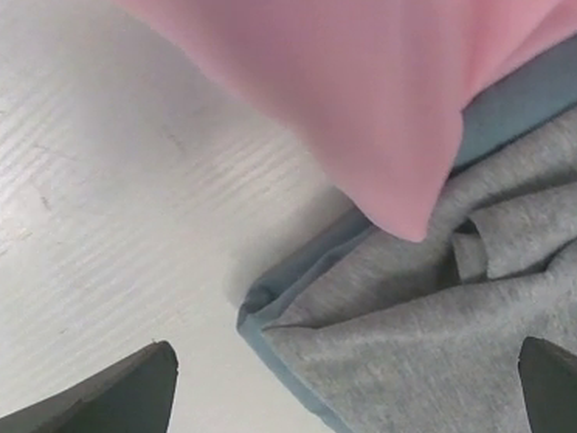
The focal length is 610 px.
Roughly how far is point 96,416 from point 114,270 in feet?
0.34

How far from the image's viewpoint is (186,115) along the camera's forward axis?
0.621 ft

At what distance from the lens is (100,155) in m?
0.19

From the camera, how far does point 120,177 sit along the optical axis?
0.19 meters

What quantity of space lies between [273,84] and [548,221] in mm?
94

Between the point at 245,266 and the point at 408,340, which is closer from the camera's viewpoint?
the point at 408,340

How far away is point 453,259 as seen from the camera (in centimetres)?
19.6

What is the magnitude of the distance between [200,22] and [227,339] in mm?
122

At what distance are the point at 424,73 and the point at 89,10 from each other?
90 mm

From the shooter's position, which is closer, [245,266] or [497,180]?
[497,180]

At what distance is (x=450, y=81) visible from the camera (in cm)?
17.0

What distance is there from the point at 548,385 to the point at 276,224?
0.11 metres

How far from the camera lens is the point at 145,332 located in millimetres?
219

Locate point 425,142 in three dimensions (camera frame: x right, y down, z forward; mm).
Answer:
(38, -20, 165)

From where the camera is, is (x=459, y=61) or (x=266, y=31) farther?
(x=459, y=61)

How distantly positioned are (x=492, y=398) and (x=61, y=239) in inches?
6.20

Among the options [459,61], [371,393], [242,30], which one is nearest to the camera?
[242,30]

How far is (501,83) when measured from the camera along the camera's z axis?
187mm

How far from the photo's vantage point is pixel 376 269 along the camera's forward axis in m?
0.19

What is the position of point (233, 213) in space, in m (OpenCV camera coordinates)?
(-0.018, -0.001, 0.206)

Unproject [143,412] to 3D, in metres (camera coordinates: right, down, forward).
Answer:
(-0.031, 0.042, 0.129)

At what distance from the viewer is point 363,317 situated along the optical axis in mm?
190

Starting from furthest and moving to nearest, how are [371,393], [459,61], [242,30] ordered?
[371,393] → [459,61] → [242,30]
